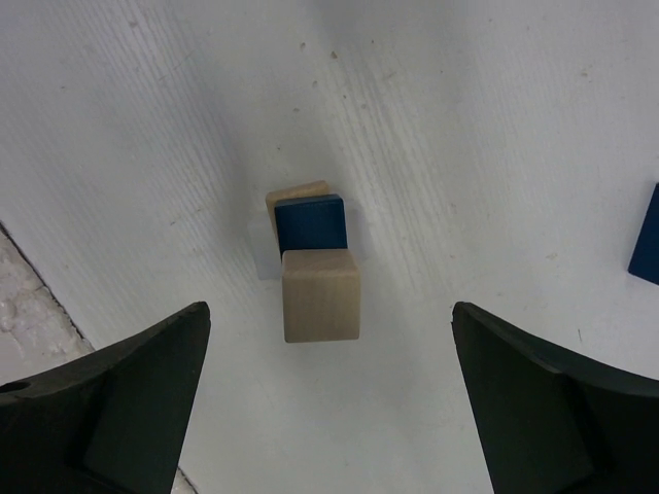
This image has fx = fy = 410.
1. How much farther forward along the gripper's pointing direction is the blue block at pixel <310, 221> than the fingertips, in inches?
1.5
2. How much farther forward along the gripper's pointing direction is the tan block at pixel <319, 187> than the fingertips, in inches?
2.6
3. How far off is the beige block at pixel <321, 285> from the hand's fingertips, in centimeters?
0.8
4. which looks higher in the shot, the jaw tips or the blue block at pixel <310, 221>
the blue block at pixel <310, 221>
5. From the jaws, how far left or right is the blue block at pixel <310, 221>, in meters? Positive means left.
0.010
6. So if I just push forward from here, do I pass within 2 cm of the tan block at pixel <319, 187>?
yep
